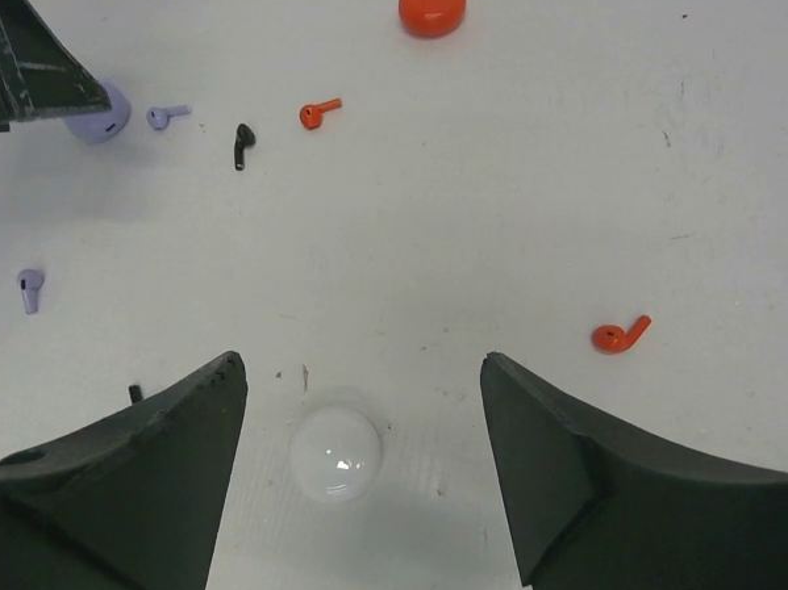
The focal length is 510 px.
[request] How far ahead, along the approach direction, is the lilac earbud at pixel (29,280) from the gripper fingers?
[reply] 15.1 centimeters
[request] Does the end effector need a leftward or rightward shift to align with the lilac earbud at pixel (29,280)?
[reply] left
